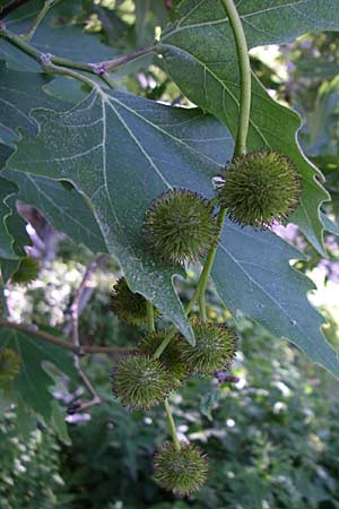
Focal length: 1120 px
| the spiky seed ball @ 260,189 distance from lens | 37 cm. |
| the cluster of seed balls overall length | 12 cm. |
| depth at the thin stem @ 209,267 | 38 cm. |
